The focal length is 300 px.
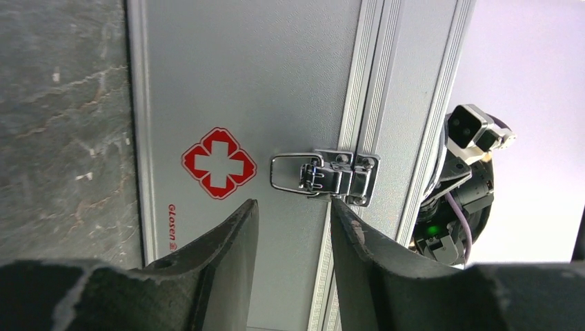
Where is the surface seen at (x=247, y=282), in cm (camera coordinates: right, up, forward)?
(-1.8, -4.3, 11.0)

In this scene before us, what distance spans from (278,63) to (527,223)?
0.979 meters

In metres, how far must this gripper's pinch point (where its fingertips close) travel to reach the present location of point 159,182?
0.075

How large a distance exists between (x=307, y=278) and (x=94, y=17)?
0.157m

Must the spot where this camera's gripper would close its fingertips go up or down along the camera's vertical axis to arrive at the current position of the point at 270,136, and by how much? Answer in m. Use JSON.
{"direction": "up", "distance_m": 0.033}

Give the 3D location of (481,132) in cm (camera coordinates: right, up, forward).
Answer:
(21.4, 4.0, 34.4)

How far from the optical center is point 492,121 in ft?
1.138

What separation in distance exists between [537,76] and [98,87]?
0.945 metres

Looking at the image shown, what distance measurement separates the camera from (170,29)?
13.4 centimetres

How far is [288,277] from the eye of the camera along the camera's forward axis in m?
0.164

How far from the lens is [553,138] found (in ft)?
2.553

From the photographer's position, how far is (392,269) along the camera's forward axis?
64 mm

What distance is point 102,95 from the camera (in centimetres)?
13.1

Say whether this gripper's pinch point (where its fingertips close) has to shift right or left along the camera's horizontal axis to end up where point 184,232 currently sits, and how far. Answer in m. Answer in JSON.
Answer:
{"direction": "left", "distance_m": 0.062}

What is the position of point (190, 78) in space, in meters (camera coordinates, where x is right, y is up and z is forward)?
(-0.050, 0.041, 0.139)

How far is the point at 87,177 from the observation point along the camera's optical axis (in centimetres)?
12.8

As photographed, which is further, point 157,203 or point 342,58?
point 157,203

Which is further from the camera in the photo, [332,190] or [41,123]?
[332,190]

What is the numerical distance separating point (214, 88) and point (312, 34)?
5.0 centimetres

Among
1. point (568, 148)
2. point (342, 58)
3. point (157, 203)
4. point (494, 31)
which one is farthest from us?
point (568, 148)

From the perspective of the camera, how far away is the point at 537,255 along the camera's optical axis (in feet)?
2.801

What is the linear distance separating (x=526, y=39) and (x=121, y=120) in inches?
36.06

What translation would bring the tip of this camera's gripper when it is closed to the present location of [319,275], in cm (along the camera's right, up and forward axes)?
(1.4, -4.1, 1.3)

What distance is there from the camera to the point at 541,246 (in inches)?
33.34

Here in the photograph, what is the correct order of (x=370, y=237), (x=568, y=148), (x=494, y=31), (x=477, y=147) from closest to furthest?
1. (x=370, y=237)
2. (x=477, y=147)
3. (x=494, y=31)
4. (x=568, y=148)

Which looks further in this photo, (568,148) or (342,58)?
(568,148)

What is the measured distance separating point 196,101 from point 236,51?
0.100ft
